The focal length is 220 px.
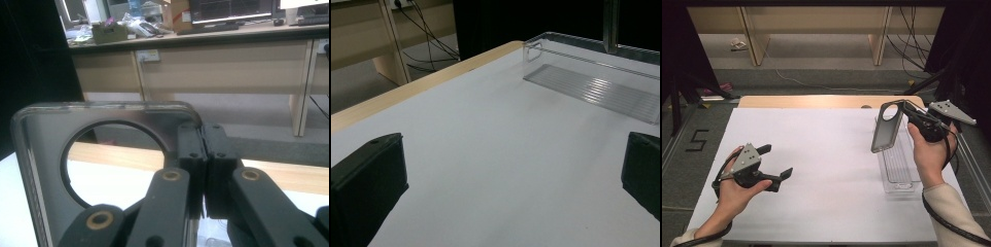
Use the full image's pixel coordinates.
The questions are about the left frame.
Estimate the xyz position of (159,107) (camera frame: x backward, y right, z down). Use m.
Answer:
(-0.120, -0.002, -0.008)

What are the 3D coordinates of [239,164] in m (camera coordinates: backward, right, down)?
(-0.078, 0.026, 0.015)

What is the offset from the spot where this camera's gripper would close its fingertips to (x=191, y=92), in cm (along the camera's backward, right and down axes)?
(-161.6, 19.8, -24.1)

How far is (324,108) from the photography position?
1800 millimetres

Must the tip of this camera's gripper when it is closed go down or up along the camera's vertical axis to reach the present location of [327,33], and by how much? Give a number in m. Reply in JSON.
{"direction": "up", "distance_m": 0.512}

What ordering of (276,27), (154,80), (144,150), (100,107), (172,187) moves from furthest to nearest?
1. (154,80)
2. (276,27)
3. (144,150)
4. (100,107)
5. (172,187)

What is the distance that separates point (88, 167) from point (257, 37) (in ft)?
4.158

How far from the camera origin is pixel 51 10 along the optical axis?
49.65 inches

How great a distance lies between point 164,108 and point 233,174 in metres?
0.059

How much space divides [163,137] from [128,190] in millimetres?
324

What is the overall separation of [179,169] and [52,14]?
1481 millimetres

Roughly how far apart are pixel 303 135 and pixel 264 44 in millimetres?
726

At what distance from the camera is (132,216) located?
0.063 meters

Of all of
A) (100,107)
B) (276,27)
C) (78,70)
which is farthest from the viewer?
(78,70)

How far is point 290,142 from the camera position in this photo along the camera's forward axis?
152.5 cm

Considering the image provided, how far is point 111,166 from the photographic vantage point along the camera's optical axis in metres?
0.497

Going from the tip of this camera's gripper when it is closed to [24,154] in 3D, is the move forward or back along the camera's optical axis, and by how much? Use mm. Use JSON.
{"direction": "forward", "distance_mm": 24}

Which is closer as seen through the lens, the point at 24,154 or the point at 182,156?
the point at 182,156

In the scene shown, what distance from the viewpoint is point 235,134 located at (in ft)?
5.689

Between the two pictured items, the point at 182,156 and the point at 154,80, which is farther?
the point at 154,80

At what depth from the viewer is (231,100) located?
227.4cm

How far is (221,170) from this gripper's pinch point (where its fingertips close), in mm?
35

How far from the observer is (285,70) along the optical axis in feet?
4.573

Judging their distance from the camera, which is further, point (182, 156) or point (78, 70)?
point (78, 70)

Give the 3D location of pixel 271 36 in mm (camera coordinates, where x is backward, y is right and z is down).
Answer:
(-1302, 641, -523)

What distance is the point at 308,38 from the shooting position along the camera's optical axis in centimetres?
124.1

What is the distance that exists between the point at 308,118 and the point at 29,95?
2.034 m
